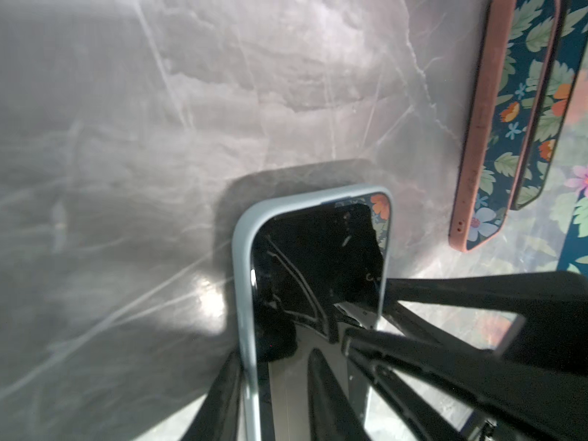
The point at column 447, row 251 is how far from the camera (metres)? ~0.190 m
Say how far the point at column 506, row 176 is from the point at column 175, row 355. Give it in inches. ~9.2 in
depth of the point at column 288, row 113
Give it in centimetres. ~8.4 cm
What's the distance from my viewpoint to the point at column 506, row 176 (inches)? ~7.5 in
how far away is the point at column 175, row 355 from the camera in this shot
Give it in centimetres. ~7.9 cm
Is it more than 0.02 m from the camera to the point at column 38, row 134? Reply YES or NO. YES
